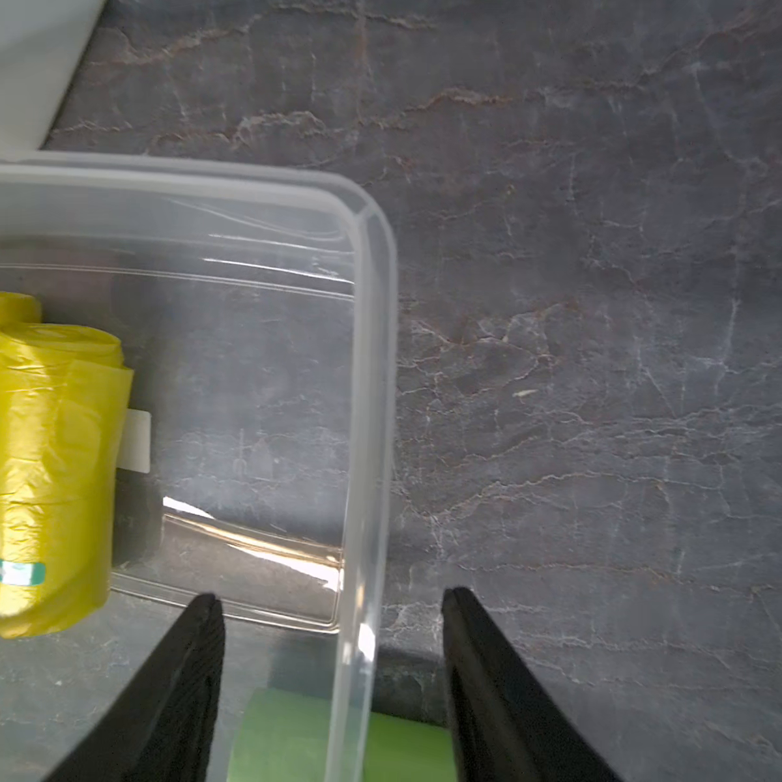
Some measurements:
(1) Would advancing the gripper 3 centimeters along its pointing direction carry the fingertips beyond the point level with the green roll located at 283,731?
[A] No
[B] Yes
Solution: A
(2) With the yellow roll located at 62,378 as the goal, is the required motion of the green roll located at 283,731 to the left or to the right in the image?
[A] left
[B] right
Solution: A
(3) Which vertical direction in the image should the gripper move in to avoid contact with the green roll located at 283,731?
[A] up
[B] down
Solution: A
